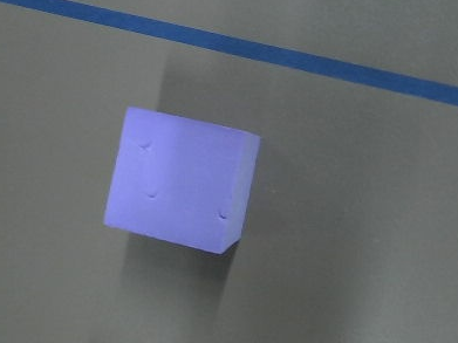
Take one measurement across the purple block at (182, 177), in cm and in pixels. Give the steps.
True size ≈ 5.9 cm
Edges: (169, 240), (194, 121)
Apparent size = √((194 − 169)² + (240 − 121)²) = 122 px
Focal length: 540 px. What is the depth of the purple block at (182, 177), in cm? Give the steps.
Distance from the camera = focal length × true size ÷ apparent size = 540 × 5.9 ÷ 122 = 26.1 cm
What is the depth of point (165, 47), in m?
0.326
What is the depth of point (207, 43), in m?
0.322
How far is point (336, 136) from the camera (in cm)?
30.8
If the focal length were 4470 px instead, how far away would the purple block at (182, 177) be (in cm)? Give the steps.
Distance from the camera = focal length × true size ÷ apparent size = 4470 × 5.9 ÷ 122 = 216.2 cm
